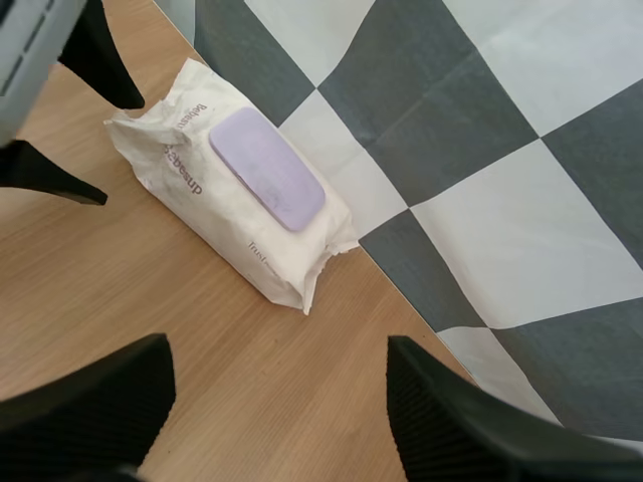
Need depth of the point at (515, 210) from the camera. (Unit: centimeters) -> 32.7
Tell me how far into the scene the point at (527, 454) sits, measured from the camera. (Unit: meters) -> 0.056
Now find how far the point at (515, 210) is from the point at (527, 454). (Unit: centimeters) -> 30.8
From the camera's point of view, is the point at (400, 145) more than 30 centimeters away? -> Yep.
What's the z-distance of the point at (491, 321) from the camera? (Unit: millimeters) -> 415
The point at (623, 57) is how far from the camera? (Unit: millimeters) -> 235
